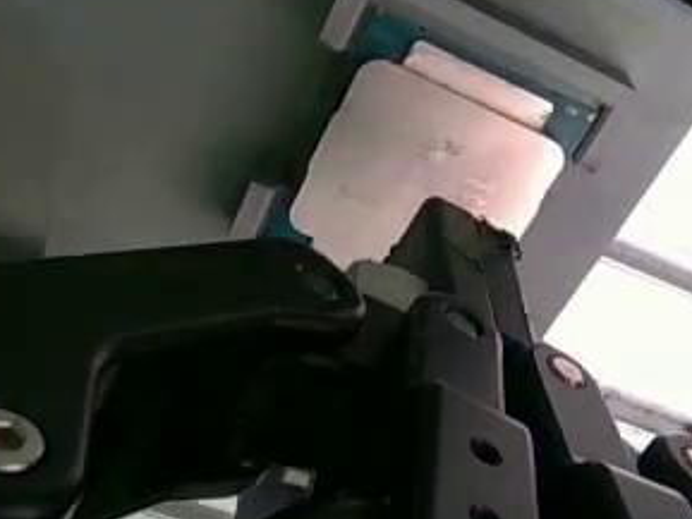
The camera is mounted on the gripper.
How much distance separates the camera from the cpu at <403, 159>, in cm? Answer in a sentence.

Measured from the camera, the cpu at <403, 159> is 17.8 centimetres away.

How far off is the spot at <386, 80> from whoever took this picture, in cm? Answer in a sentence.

Seen from the camera, the spot at <386, 80> lies at a depth of 17.1 centimetres.

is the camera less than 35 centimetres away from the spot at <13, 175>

Yes

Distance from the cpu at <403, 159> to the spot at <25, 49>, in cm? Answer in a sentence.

The cpu at <403, 159> lies at a distance from the spot at <25, 49> of about 7.5 centimetres.

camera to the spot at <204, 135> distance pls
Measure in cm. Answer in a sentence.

The z-distance from the camera to the spot at <204, 135> is 19.3 centimetres.

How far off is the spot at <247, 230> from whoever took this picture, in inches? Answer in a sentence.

Along the camera's viewing axis, the spot at <247, 230> is 7.5 inches out.

